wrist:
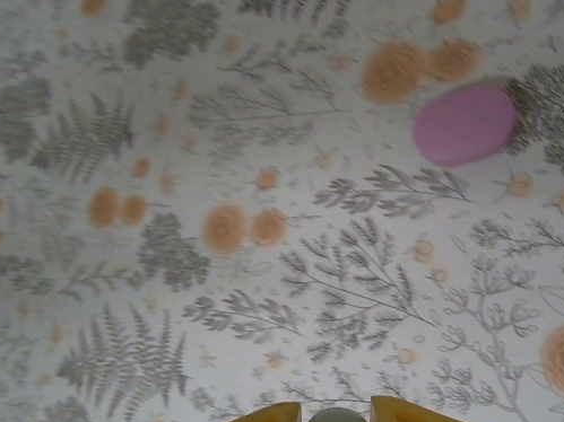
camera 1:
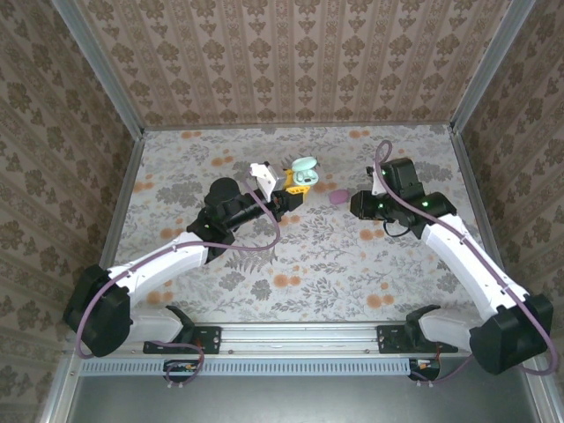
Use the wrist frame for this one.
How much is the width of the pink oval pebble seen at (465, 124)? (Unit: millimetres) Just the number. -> 59
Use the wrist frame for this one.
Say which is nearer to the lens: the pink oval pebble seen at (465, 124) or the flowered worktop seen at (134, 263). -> pink oval pebble
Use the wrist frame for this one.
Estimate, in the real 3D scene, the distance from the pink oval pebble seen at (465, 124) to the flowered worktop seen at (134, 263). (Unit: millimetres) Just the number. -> 297
